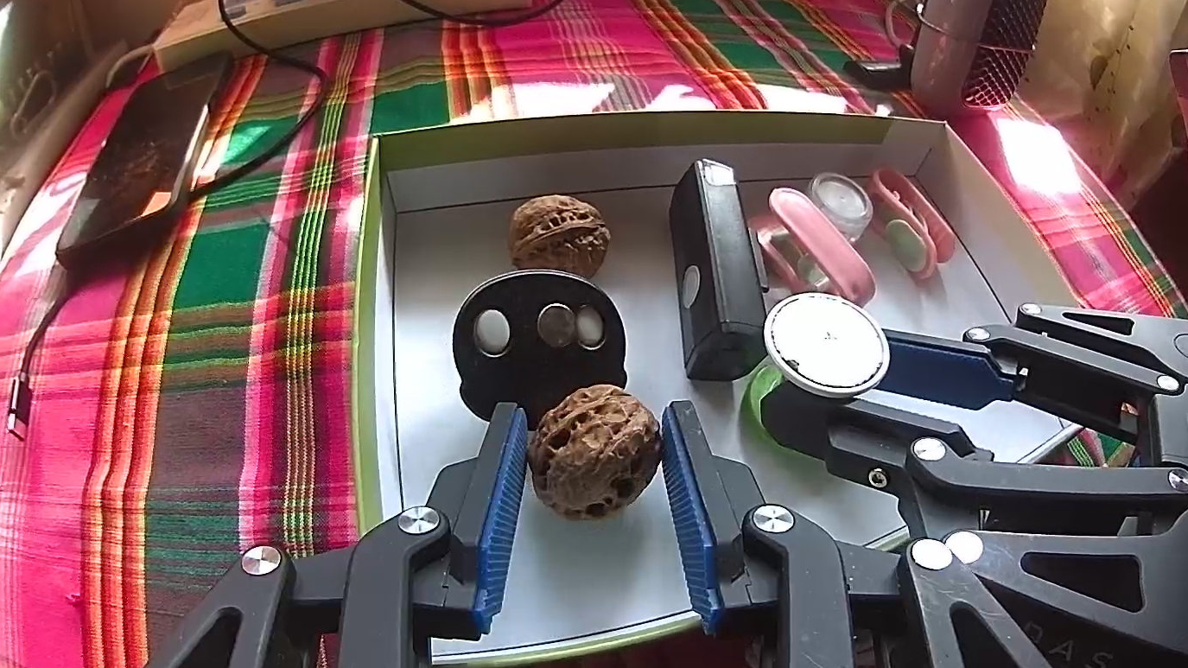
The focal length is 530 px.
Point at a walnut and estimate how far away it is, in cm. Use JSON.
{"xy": [594, 449], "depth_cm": 10.6}
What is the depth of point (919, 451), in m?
0.091
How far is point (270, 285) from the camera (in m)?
0.158
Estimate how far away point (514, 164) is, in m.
0.174
